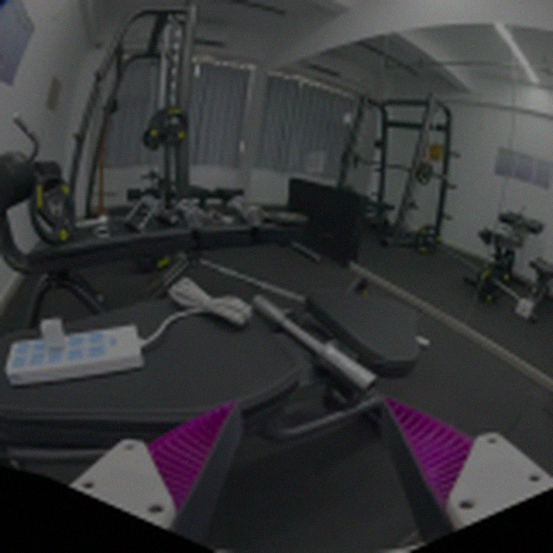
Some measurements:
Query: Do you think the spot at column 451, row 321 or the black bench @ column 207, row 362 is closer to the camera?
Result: The black bench @ column 207, row 362
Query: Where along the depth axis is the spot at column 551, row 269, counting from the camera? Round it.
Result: Approx. 2.2 metres
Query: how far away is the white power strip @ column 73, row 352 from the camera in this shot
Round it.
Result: Approx. 0.4 metres
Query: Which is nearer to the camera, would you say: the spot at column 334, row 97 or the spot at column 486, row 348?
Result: The spot at column 486, row 348
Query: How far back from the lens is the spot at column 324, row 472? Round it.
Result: Approx. 0.9 metres
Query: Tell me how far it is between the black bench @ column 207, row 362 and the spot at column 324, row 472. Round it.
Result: Approx. 0.7 metres
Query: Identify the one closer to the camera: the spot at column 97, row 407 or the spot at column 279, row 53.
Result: The spot at column 97, row 407
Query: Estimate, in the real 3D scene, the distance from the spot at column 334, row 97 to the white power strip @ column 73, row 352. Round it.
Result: Approx. 6.0 metres
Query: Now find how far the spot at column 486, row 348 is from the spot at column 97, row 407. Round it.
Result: Approx. 2.3 metres
